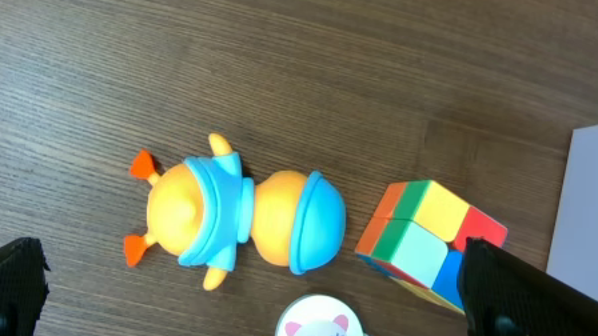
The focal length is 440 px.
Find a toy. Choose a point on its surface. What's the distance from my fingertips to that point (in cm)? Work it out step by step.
Where the fingertips would meet: at (249, 259), depth ≈ 9.5 cm
Toy: at (210, 212), depth ≈ 20.9 cm
Ahead = object depth - fingertip depth = 20.9 - 9.5 = 11.4 cm
Right of the fingertips ≈ -2.0 cm
Down from the fingertips ≈ 1.8 cm
Total distance = sqrt(ahead^2 + right^2 + down^2) = sqrt(11.4^2 + (-2.0)^2 + 1.8^2) = 11.7 cm
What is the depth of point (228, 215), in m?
0.218
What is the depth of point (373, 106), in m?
0.286
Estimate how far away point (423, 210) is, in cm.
22.2
